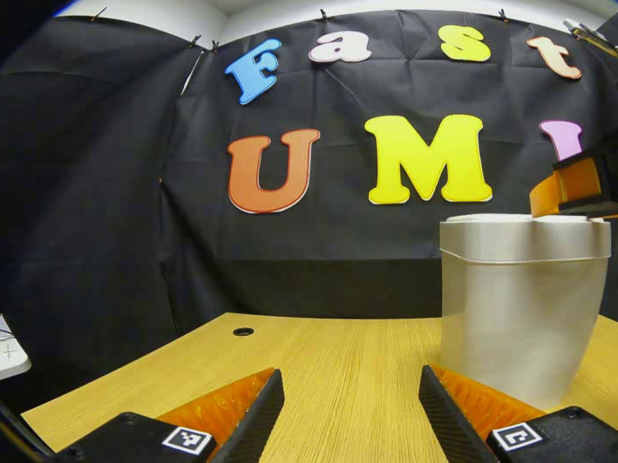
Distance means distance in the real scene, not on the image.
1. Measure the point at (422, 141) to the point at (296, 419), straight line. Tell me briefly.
Around 0.775 m.
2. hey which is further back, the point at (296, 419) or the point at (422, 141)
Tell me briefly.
My answer is the point at (422, 141).
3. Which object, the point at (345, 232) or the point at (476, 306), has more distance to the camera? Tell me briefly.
The point at (345, 232) is more distant.
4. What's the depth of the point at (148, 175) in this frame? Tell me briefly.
I'd estimate 0.791 m.
